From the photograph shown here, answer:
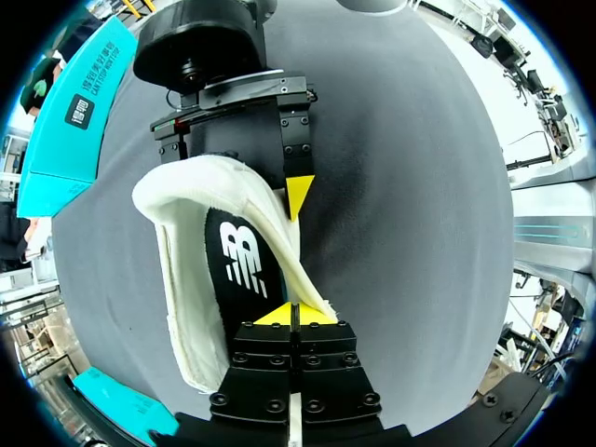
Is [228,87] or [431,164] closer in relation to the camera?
[228,87]

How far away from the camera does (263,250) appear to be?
0.446ft

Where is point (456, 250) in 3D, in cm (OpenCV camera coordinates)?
(18.7, 2.5, 17.2)

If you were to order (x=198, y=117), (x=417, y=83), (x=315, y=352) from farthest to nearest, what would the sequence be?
(x=417, y=83) → (x=198, y=117) → (x=315, y=352)

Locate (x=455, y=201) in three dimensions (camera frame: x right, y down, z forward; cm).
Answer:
(18.4, -3.1, 17.1)

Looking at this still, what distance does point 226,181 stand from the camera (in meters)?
0.076

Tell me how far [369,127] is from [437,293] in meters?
0.198

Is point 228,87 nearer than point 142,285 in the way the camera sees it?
Yes

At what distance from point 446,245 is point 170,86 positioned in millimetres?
288

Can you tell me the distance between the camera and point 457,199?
0.171m

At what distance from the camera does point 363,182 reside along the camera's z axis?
17.2 centimetres

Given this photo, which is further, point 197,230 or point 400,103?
point 400,103

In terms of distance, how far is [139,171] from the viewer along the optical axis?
0.574 ft

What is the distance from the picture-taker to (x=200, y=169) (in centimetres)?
7.2

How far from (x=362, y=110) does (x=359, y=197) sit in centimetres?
9.6

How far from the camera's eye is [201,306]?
0.114m

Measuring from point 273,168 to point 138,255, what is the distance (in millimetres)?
189

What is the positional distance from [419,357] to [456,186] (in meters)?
0.217

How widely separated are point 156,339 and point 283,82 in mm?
309

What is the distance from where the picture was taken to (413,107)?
17.0 centimetres

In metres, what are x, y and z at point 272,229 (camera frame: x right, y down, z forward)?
(-0.011, 0.001, 0.090)

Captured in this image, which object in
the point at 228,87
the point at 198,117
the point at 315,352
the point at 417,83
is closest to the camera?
the point at 315,352

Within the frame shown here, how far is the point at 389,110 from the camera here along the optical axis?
0.171 m
